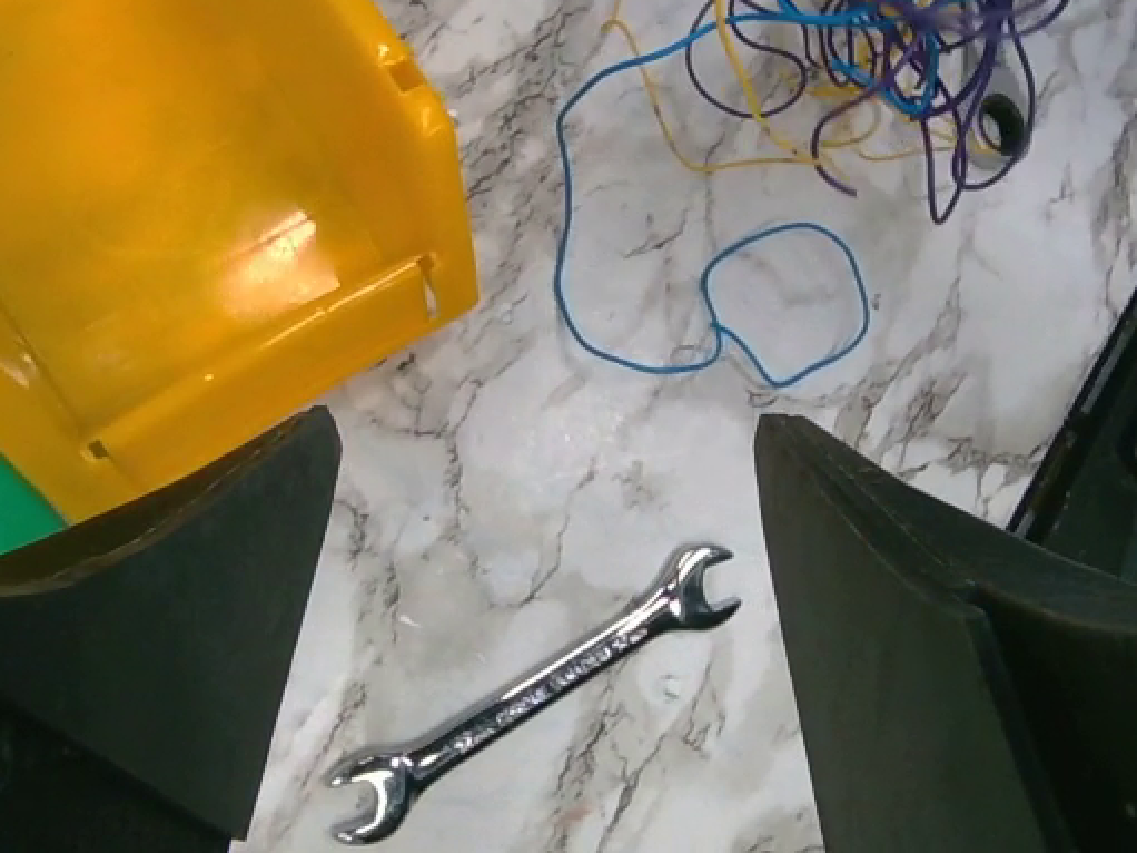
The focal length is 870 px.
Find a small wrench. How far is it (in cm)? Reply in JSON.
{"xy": [401, 773], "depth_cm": 25.6}
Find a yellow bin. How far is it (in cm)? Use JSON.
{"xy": [170, 194], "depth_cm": 25.7}
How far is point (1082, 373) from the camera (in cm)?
39.2
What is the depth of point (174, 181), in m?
0.258
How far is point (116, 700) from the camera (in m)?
0.078
